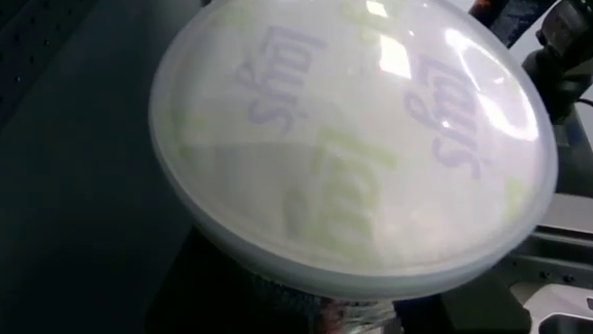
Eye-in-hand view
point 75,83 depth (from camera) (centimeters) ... 32.1
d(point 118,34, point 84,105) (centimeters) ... 10.4
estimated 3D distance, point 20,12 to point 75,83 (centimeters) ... 7.0
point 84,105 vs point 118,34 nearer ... point 84,105
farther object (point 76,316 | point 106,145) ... point 106,145
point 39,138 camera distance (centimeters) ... 28.4
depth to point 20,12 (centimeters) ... 29.5
